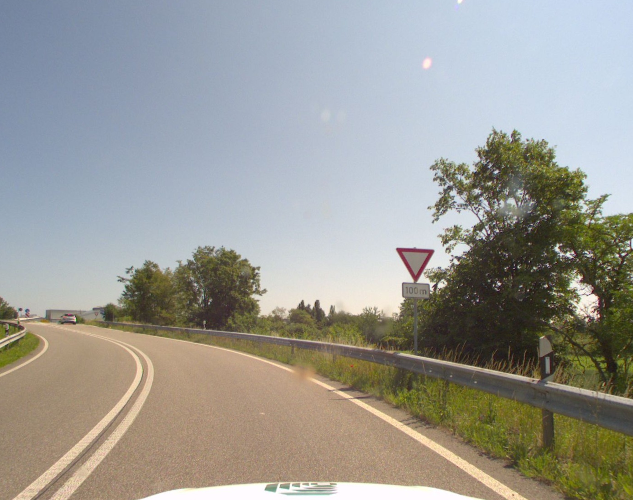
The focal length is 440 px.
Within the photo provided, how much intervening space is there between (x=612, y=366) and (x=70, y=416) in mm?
10042

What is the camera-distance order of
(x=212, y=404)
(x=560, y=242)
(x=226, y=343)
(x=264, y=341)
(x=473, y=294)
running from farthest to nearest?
(x=226, y=343), (x=264, y=341), (x=473, y=294), (x=560, y=242), (x=212, y=404)

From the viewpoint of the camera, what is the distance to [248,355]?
1735 cm

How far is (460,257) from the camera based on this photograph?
38.8 feet

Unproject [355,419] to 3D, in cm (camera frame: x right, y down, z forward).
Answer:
(57, 248, 629)

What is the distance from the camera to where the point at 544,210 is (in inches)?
428

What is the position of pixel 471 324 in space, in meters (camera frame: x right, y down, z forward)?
(3.80, 1.86, 11.02)

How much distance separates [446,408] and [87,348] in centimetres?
2026

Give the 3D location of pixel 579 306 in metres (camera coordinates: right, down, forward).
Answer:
(6.38, 1.40, 11.06)

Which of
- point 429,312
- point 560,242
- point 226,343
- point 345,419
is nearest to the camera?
point 345,419

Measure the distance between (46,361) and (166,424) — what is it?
11.9 m

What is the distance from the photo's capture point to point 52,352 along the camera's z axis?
19.1 meters

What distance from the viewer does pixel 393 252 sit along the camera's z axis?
31.5ft

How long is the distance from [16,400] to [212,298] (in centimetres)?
3084

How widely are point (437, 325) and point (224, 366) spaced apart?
6596 mm

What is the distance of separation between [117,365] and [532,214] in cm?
1253

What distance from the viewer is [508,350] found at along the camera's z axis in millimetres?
10336

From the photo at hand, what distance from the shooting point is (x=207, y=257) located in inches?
1680

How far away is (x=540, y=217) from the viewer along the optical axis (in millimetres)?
11970

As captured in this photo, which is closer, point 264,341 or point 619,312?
point 619,312

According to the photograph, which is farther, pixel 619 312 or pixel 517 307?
pixel 517 307

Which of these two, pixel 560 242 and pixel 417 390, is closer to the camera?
pixel 417 390

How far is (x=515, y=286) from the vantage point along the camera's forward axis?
9978 mm
